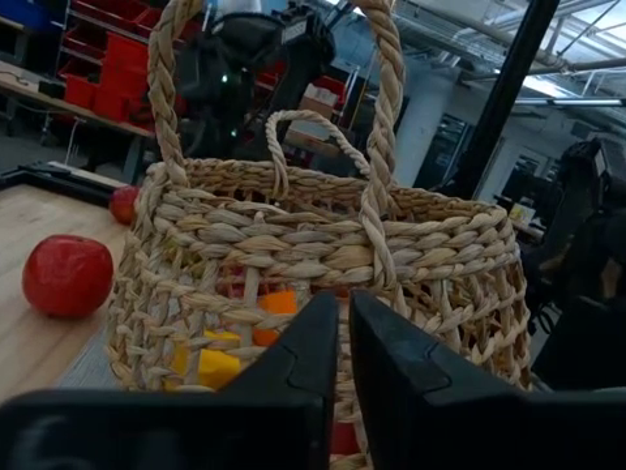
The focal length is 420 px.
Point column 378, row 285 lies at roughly 17.4 centimeters from the camera.
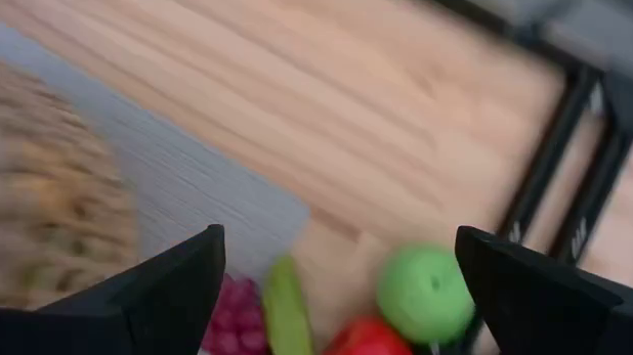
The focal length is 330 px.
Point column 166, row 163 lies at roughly 33.6 centimeters from the camera.
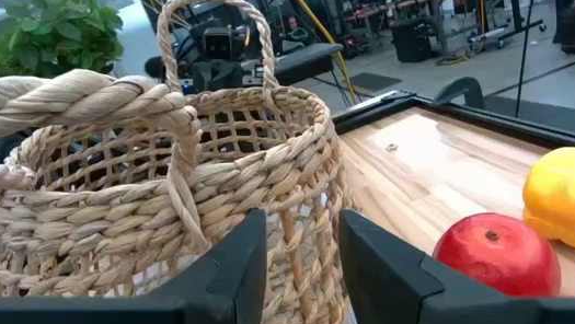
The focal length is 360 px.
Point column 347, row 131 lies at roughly 76.7 centimeters from the camera.
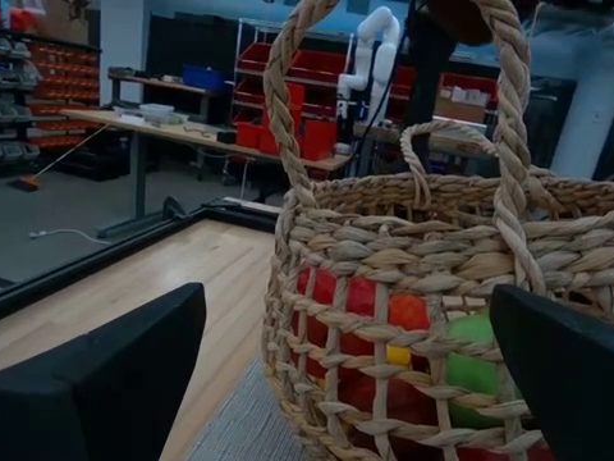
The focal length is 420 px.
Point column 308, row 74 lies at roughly 393.0 centimeters from the camera.
